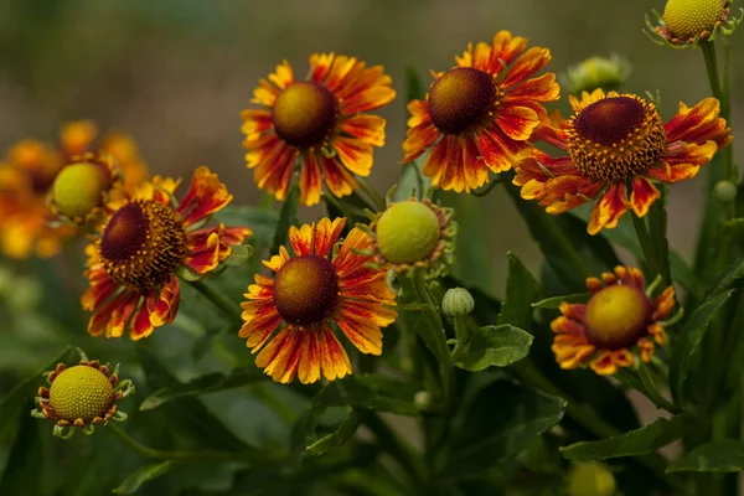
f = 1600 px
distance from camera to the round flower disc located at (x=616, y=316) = 374 mm
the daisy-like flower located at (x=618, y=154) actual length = 55 mm
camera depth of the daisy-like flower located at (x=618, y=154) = 405 mm
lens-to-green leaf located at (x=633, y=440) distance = 407 mm
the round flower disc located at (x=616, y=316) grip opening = 17 mm
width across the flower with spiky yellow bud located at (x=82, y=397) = 27 mm
